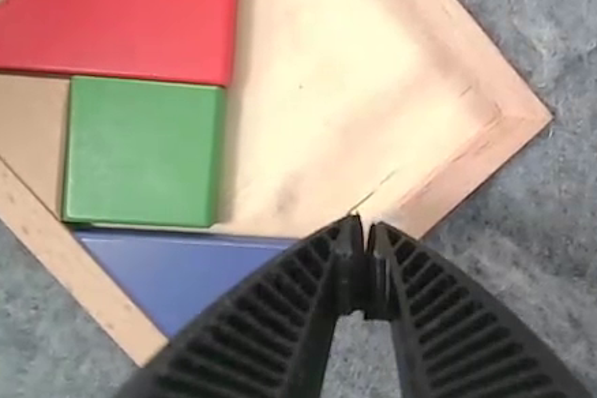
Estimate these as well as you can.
How wide is the green square at column 145, row 151, for grasping purposes in centimeters? -> 4
Looking at this photo, what's the depth of the violet-blue triangle at column 186, row 269 in centimeters? -> 16
What's the distance from my viewpoint to the green square at column 145, row 151 in centimeters? -> 16
